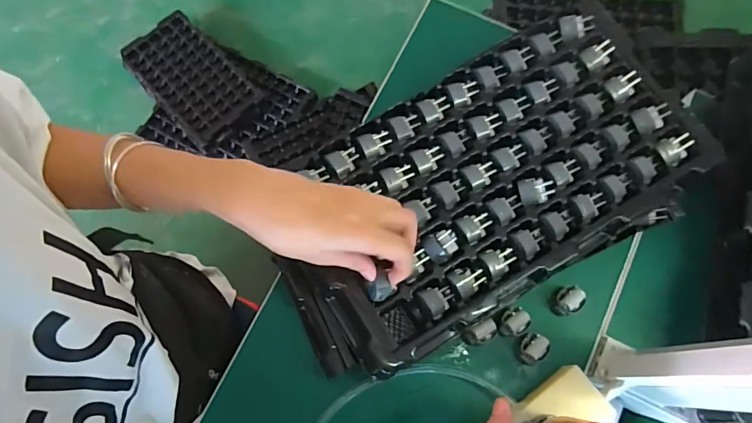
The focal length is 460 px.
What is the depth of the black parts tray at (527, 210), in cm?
41.2
